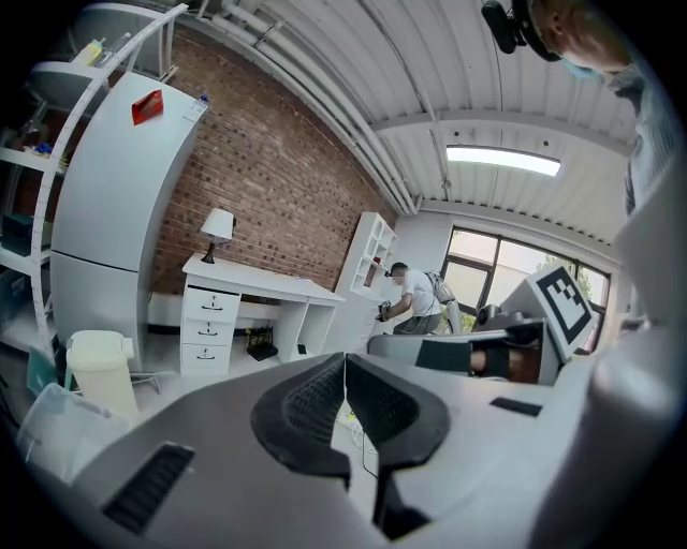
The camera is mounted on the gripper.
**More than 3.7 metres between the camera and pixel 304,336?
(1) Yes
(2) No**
(2)

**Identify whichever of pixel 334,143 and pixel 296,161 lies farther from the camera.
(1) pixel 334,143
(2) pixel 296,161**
(1)

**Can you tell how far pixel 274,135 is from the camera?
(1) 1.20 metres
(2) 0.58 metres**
(1)

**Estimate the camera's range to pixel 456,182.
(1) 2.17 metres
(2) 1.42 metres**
(1)

